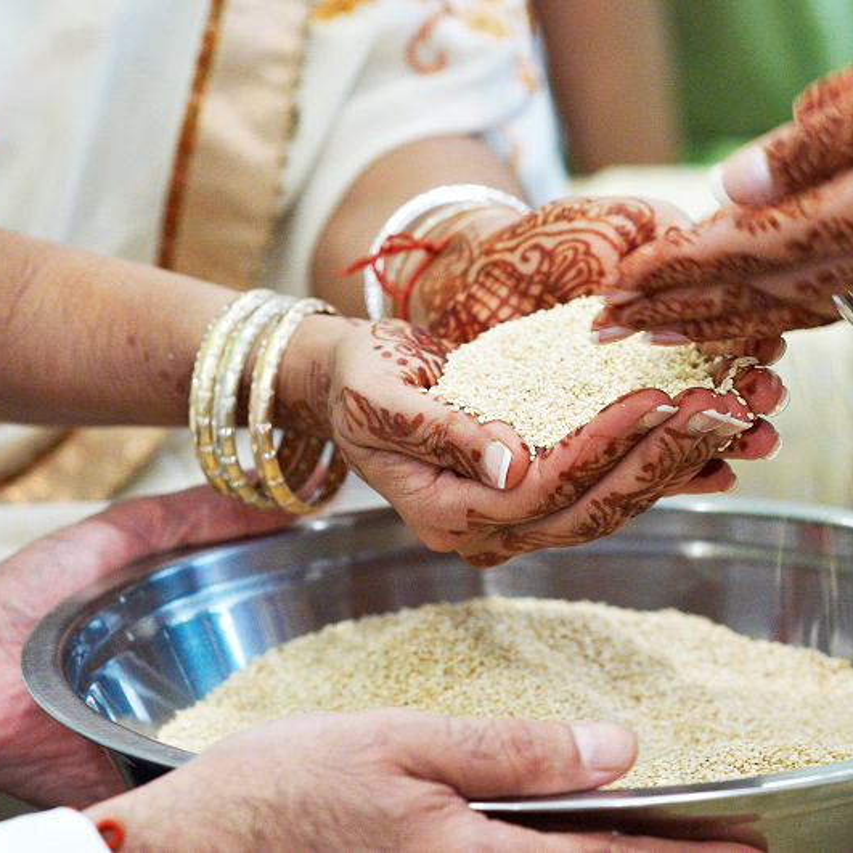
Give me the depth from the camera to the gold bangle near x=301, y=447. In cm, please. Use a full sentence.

Relative to the camera, the gold bangle near x=301, y=447 sits at a depth of 66.4 cm.

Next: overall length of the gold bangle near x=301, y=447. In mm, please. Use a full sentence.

Lengthwise, the gold bangle near x=301, y=447 comes in at around 69 mm.

